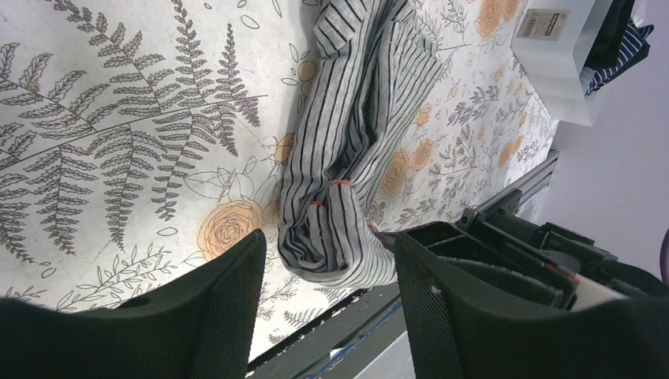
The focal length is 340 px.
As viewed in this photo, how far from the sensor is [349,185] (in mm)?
189

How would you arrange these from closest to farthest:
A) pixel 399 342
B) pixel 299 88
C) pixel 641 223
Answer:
pixel 299 88 < pixel 399 342 < pixel 641 223

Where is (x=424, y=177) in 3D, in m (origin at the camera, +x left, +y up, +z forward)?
(-0.084, 0.015, 0.324)

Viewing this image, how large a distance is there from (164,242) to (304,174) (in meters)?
0.08

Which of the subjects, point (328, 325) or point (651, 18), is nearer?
point (328, 325)

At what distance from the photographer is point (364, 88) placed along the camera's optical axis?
0.20m

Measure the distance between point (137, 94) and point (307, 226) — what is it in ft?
0.33

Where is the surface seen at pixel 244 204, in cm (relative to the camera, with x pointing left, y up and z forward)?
(5.1, -0.6, 18.9)

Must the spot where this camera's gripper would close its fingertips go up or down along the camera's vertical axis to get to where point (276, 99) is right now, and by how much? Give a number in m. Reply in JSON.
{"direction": "up", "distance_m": 0.068}

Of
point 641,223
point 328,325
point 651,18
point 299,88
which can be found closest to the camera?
point 299,88

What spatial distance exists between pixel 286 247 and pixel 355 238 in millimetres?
41

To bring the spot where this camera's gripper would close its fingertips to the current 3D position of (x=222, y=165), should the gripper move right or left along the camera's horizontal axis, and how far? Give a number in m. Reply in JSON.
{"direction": "left", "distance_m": 0.055}

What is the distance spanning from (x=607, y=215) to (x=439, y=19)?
63.7 cm

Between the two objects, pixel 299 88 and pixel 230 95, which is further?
pixel 299 88

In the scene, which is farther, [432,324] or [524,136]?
[524,136]

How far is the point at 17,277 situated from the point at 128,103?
78 mm

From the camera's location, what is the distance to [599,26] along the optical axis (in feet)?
1.16

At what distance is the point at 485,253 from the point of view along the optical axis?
24.2cm

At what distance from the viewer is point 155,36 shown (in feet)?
0.42

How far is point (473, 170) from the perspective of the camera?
405 millimetres

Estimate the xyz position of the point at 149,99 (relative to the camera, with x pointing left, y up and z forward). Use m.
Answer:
(0.076, 0.038, 0.136)

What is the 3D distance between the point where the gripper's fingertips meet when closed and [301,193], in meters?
0.05

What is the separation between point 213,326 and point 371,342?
0.32 m

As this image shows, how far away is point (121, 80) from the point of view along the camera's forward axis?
12.7 cm

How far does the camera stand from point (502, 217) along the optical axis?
483 millimetres

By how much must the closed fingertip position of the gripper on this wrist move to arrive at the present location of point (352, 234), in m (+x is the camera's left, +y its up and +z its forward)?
(-0.011, -0.003, 0.030)

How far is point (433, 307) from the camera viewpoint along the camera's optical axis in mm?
92
